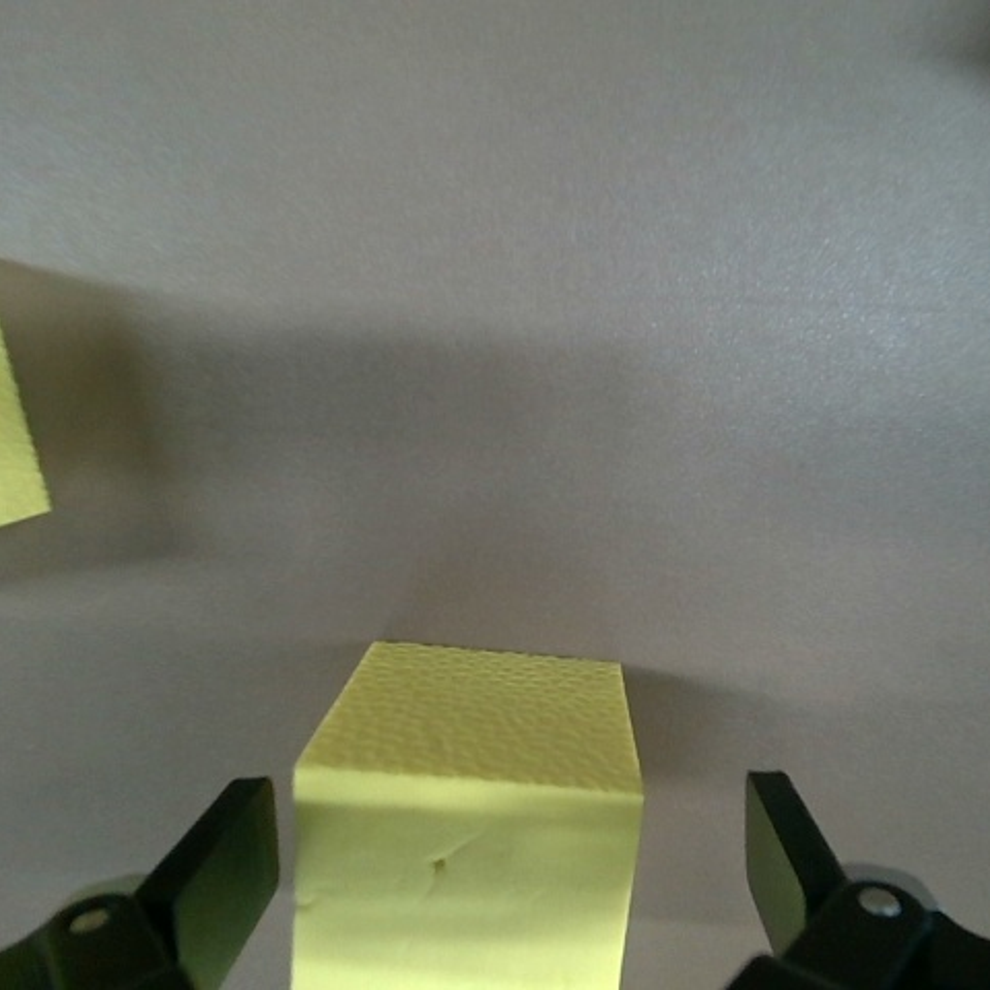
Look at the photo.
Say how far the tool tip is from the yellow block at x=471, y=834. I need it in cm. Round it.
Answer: Distance is 4 centimetres.
